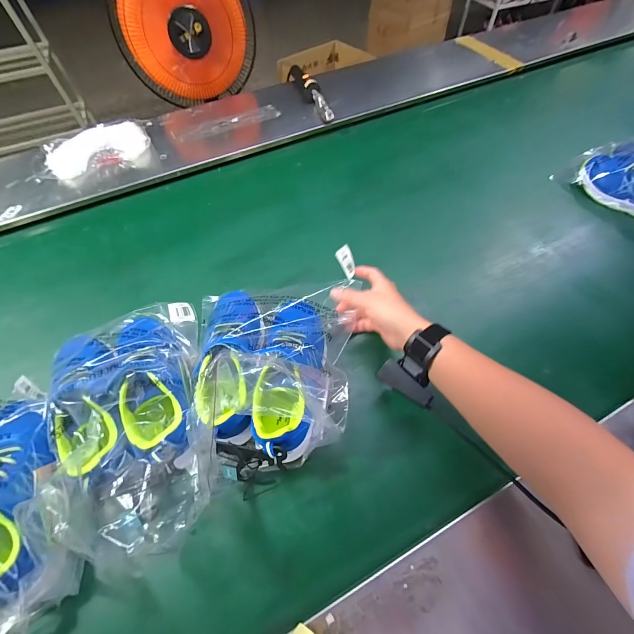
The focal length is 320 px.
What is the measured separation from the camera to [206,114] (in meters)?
0.87

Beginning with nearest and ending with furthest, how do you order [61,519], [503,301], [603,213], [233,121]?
1. [61,519]
2. [503,301]
3. [603,213]
4. [233,121]

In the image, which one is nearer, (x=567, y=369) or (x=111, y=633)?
(x=111, y=633)

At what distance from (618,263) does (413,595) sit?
0.61m

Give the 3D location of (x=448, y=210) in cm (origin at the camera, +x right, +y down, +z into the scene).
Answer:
(25.1, -20.3, 60.2)

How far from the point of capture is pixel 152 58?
2.471 ft

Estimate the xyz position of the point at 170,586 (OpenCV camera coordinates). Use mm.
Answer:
(-158, 291, 340)

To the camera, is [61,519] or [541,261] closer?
[61,519]

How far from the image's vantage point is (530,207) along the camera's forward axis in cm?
60.2

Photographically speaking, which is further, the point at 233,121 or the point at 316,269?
the point at 233,121

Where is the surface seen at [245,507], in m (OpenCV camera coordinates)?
(-0.086, 0.228, 0.377)

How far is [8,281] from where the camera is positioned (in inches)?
21.66

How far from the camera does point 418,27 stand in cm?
174.7

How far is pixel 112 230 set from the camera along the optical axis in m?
0.61

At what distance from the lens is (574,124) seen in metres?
0.77

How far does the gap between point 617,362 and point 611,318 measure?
7.2 cm

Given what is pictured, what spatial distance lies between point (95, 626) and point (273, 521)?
200 mm

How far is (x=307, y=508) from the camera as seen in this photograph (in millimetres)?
376

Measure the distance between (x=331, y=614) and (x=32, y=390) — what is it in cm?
44.9

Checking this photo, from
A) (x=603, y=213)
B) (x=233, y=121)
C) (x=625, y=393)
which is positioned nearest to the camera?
(x=625, y=393)

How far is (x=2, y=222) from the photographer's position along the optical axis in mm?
618

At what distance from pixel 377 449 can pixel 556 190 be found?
63.6 centimetres
